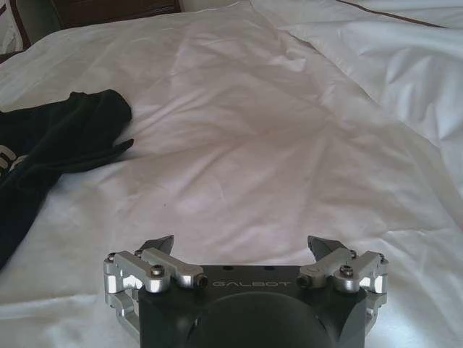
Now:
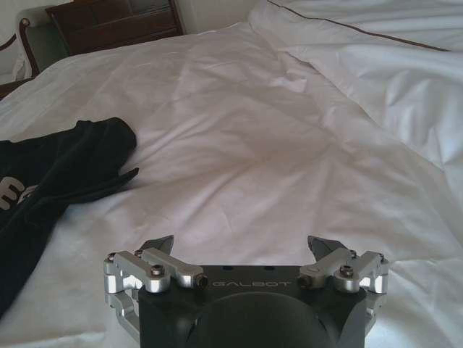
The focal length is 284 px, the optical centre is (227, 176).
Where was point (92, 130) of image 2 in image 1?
[86, 102]
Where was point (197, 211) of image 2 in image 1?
[192, 181]
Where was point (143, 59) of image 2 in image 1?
[140, 34]
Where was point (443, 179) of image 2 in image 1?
[437, 156]
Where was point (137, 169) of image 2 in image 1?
[132, 140]
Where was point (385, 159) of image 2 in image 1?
[382, 136]
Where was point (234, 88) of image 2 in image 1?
[233, 65]
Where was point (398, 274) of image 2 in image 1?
[389, 243]
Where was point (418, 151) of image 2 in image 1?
[415, 129]
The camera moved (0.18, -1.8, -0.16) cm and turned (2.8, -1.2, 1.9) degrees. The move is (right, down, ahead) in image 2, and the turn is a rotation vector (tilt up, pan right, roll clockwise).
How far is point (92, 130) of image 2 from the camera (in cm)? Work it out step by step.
Match in image 1: (86, 102)
Lens distortion: small
Without the rotation = (86, 102) rotated by (-2.8, 1.2, -1.9) degrees = (93, 122)
Disparity in y = 122 − 130 = -8 px, too small to triangulate
Depth ≈ 55.3 cm
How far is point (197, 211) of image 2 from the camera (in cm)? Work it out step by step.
Match in image 1: (192, 181)
Lens distortion: small
Without the rotation = (192, 181) rotated by (-2.8, 1.2, -1.9) degrees = (198, 196)
Disparity in y = 196 − 211 = -15 px
Pixels from centre = 196 − 176 = 20 px
Depth = (focal length × move down − pixels from centre × move ahead) ÷ disparity = (284 × (-1.8) − 20 × (-0.16)) ÷ (-15) = (-511.2 − (-3.2)) ÷ (-15) = -508 ÷ (-15) = 33.9 cm
